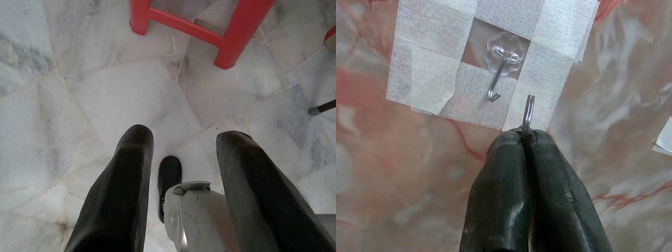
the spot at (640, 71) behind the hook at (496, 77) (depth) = 24 millimetres
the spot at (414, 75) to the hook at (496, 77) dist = 45 millimetres
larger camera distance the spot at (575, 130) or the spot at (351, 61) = the spot at (575, 130)
